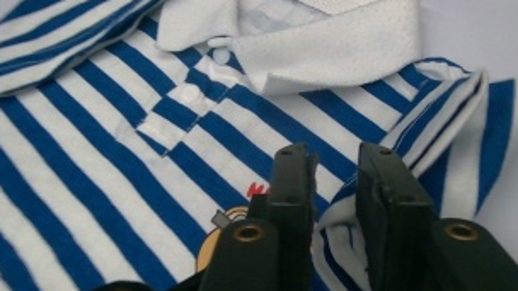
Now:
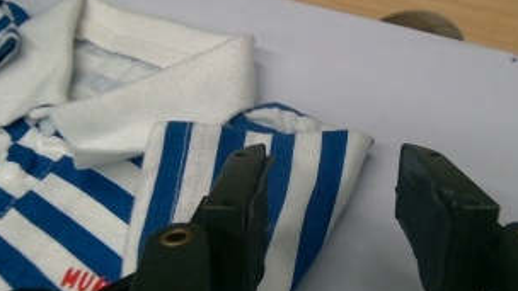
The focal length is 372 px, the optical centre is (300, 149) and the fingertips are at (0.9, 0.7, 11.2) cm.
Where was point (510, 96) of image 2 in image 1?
out of view
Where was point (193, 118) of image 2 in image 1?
[366, 62]
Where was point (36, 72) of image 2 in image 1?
[205, 5]
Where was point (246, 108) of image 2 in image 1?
[415, 59]
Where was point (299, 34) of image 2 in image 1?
out of view
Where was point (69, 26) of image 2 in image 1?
out of view
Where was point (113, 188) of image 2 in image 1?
[286, 118]
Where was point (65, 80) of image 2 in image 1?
[235, 15]
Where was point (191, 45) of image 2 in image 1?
out of view
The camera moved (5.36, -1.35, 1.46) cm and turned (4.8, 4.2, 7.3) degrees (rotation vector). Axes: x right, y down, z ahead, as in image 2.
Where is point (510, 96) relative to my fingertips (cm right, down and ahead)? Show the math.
Match in image 1: out of view, so can't triangulate
Depth by eye ≈ 14.8 cm
Right of the camera = (x − centre x) × depth ÷ focal length = (510 − 300) × 14.8 ÷ 372 = 8.4 cm
Down from the camera = (y − centre y) × depth ÷ focal length = (96 − 149) × 14.8 ÷ 372 = -2.1 cm
From the fingertips = (right, down, depth) − fingertips = (8.4, -2.1, 14.8) − (0.9, 0.7, 11.2) = (7.5, -2.8, 3.6) cm
Between the fingers? no
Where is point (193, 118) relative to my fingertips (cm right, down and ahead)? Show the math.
Match in image 1: (366, 62)
Lens distortion: small
Corrected for the turn = (366, 62) rotated by (-4.8, -4.2, -7.3) degrees = (328, 89)
Parallax in x = 328 − 193 = 135 px
Pixels from centre = 328 − 300 = 28 px
Depth = (focal length × move right − pixels from centre × move ahead) ÷ parallax = (372 × 5.36 − 28 × 1.46) ÷ 135 = (1993.92 − 40.88) ÷ 135 = 1953.04 ÷ 135 = 14.5 cm
Right of the camera = (x − centre x) × depth ÷ focal length = (193 − 300) × 14.5 ÷ 372 = -4.2 cm
Down from the camera = (y − centre y) × depth ÷ focal length = (118 − 149) × 14.5 ÷ 372 = -1.2 cm
From the fingertips = (right, down, depth) − fingertips = (-4.2, -1.2, 14.5) − (0.9, 0.7, 11.2) = (-5.1, -1.9, 3.3) cm
Between the fingers? no
